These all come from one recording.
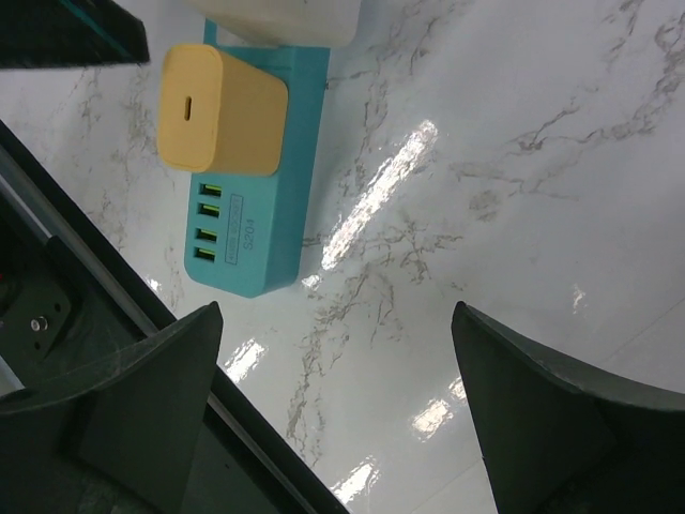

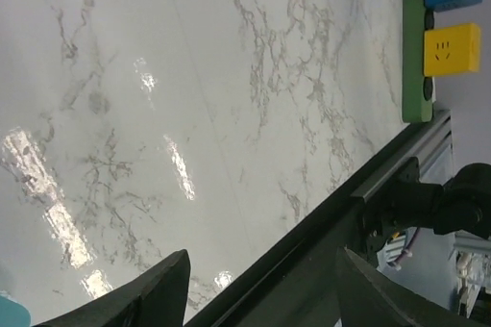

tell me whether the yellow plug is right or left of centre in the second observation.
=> right
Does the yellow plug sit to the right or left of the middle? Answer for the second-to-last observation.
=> left
